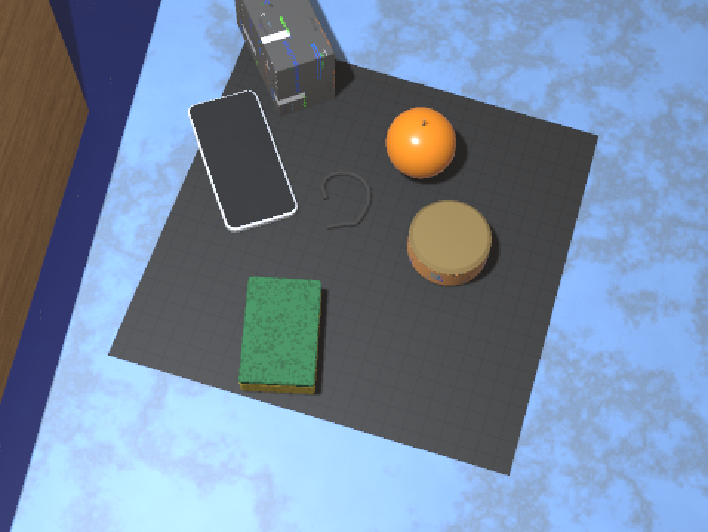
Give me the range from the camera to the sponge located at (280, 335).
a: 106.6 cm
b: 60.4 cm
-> a
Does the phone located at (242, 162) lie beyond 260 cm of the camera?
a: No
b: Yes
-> a
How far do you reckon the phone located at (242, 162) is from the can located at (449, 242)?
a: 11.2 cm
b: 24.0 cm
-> b
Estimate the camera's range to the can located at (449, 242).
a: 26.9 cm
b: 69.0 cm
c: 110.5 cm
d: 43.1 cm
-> c
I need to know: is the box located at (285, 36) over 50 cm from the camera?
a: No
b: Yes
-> b
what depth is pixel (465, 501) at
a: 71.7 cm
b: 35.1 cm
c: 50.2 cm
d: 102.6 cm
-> d
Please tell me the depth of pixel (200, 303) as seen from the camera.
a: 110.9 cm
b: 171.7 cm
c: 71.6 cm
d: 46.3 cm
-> a
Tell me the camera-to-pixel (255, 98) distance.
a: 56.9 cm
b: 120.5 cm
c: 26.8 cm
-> b
